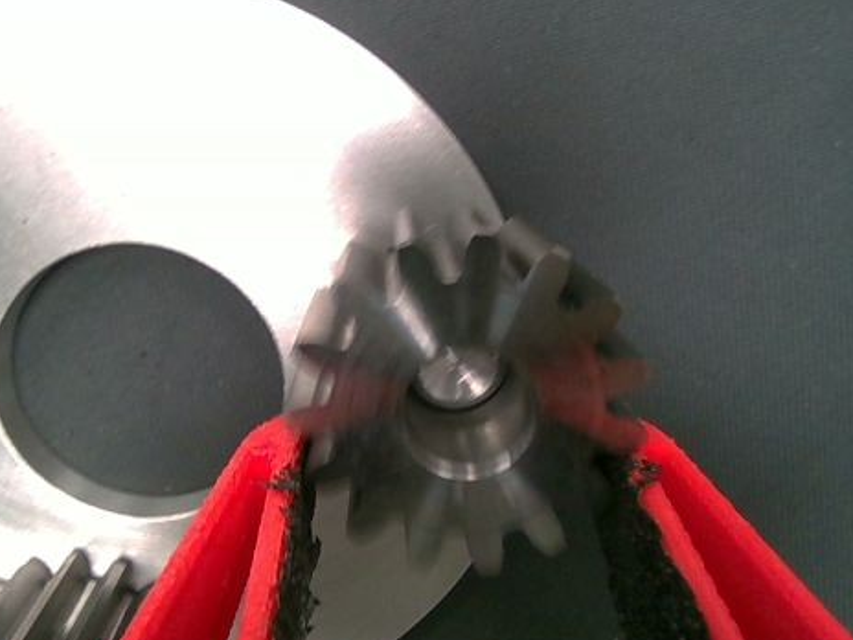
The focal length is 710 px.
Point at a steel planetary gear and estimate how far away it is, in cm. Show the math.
Position in the image: (458, 346)
Endpoints: (365, 532), (560, 247)
Size in the image = √((560 - 365)² + (532 - 247)²) = 345 px
Physical size ≈ 4.2 cm
Distance from the camera = focal length · physical size / size in the image = 710 · 4.2 / 345 = 8.6 cm
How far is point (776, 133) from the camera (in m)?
0.123
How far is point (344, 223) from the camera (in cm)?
11.5
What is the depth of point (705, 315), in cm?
13.0
